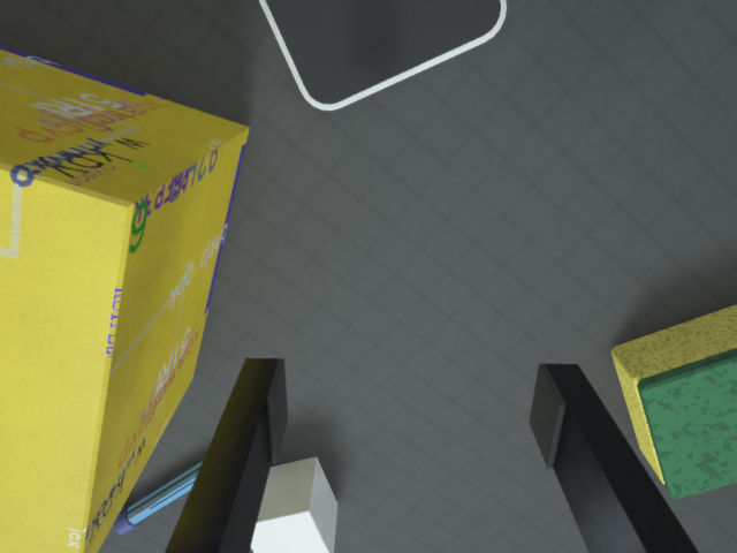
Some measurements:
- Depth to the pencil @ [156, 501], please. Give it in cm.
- Maybe 23.9 centimetres.
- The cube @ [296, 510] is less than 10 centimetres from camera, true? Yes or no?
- no
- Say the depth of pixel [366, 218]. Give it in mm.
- Close to 192 millimetres.
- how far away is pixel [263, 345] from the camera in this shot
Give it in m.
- I'd estimate 0.215 metres.
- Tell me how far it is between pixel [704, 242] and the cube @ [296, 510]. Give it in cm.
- It comes to 19.1 centimetres.
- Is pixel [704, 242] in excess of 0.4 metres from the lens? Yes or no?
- no
